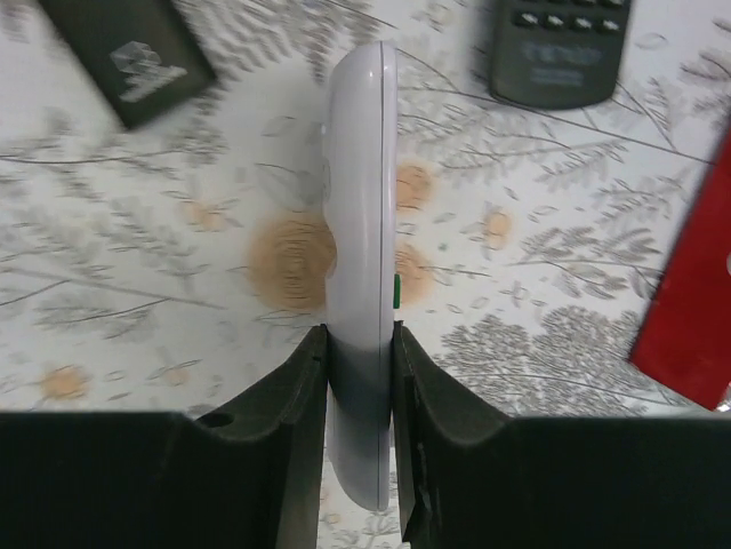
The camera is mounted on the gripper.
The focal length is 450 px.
Pick the nearer of pixel (576, 482) and pixel (436, 498). Pixel (576, 482).
How far from the camera would you say pixel (178, 87) is? About 149 mm.
Between pixel (281, 384) and pixel (633, 219), what's the distance? About 184 mm.
depth of pixel (184, 113) About 166 mm.
Checking: how far is pixel (297, 176) from my camera right now? About 179 mm.
Which object lies further away from the lens, pixel (281, 384) or pixel (633, 219)? Pixel (633, 219).
distance from pixel (576, 482) to pixel (297, 176)? About 163 mm.
